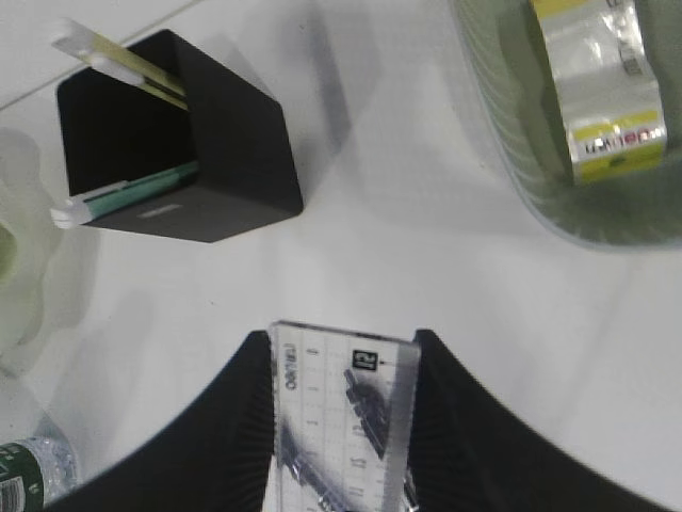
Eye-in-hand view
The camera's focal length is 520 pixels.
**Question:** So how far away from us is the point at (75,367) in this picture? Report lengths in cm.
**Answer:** About 37.7 cm

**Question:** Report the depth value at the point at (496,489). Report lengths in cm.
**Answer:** About 6.3 cm

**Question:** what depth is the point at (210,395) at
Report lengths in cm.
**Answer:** About 8.7 cm

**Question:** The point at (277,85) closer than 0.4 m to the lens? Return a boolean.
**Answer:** True

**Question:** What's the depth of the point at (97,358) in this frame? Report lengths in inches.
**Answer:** About 14.5 in

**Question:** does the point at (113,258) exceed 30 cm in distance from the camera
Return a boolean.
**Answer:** True

